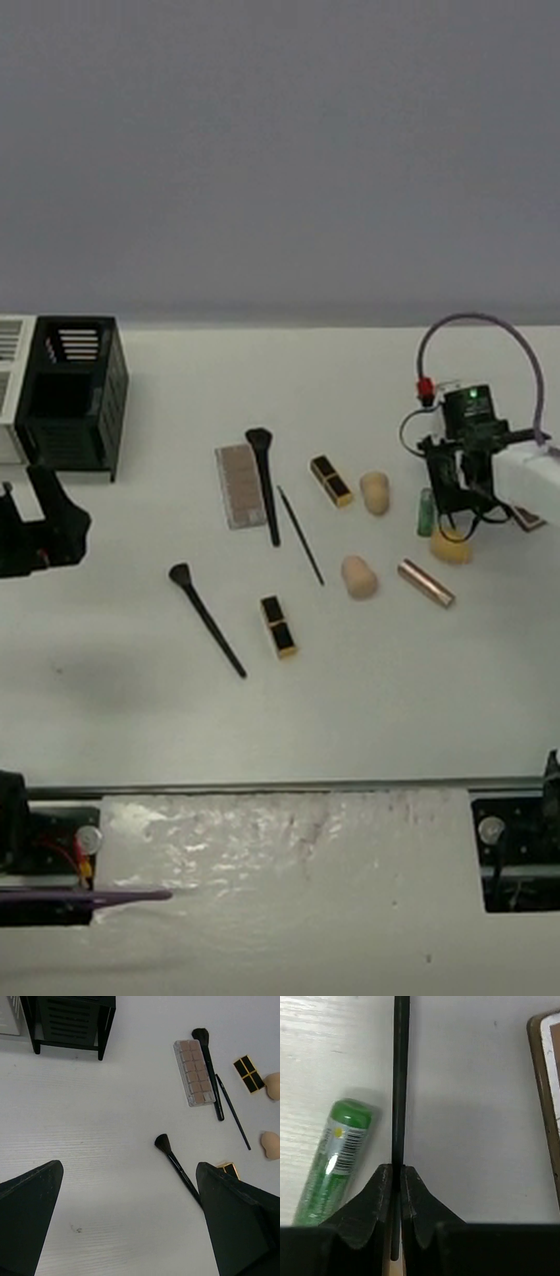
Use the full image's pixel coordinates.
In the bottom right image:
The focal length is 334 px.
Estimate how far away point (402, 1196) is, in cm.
10.6
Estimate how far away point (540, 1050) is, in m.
0.138
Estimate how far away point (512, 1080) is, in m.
0.148
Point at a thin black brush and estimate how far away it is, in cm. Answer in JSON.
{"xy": [400, 1050], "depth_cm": 13.9}
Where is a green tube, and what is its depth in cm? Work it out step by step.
Pixel: (337, 1160)
Endpoints: (313, 1158), (352, 1172)
Size in pixels = sqrt((352 - 313)^2 + (1172 - 1158)^2) = 41 px
Actual size ≈ 1.7 cm
Depth = focal length * actual size / size in pixels = 334 * 1.7 / 41 = 13.8 cm
